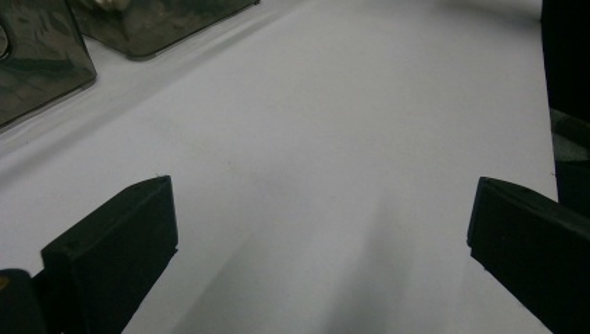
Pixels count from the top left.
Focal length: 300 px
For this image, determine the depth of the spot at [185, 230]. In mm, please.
Close to 126 mm.
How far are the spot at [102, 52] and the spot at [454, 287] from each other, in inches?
Somewhere around 9.6 in.
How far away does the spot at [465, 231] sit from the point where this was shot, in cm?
The camera is 14.5 cm from the spot at [465, 231].
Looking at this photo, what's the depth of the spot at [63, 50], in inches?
It's roughly 6.1 in from the lens.
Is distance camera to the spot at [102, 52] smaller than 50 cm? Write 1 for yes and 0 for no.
1
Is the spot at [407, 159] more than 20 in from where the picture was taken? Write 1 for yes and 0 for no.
0
